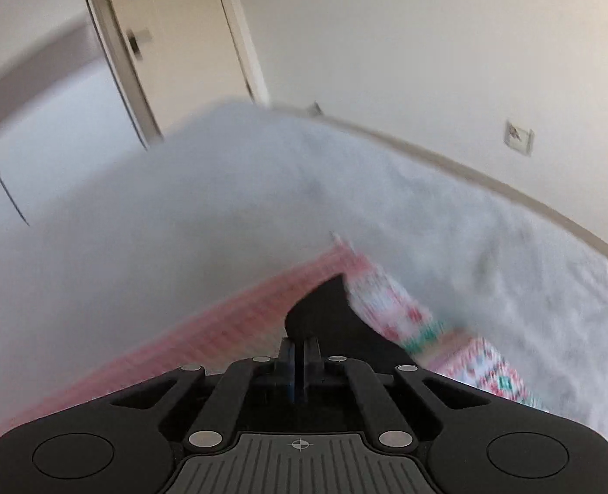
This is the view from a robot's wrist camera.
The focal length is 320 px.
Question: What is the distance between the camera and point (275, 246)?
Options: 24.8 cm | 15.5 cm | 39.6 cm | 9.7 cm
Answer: 39.6 cm

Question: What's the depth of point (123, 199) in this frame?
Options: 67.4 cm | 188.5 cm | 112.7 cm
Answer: 67.4 cm

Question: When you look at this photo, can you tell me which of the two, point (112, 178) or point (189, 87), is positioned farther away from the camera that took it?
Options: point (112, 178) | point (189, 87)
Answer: point (189, 87)

